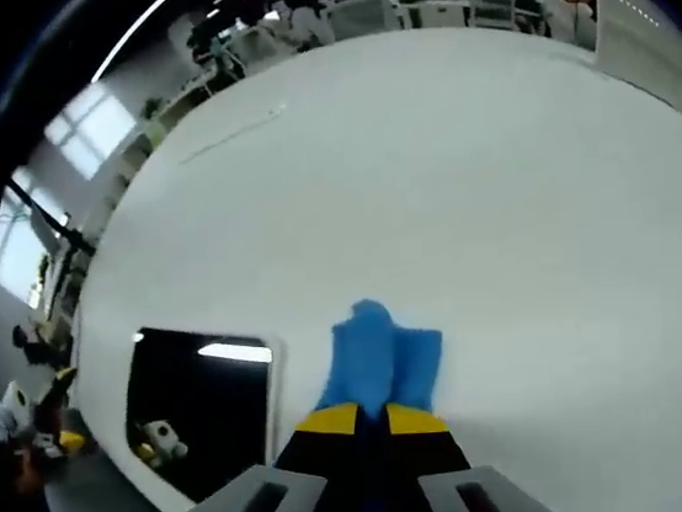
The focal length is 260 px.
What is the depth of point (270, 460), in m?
0.140
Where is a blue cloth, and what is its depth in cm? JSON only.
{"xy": [384, 362], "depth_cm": 11.1}
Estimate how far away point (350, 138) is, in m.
0.266
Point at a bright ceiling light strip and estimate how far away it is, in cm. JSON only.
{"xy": [228, 351], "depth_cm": 18.4}
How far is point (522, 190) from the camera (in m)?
0.178
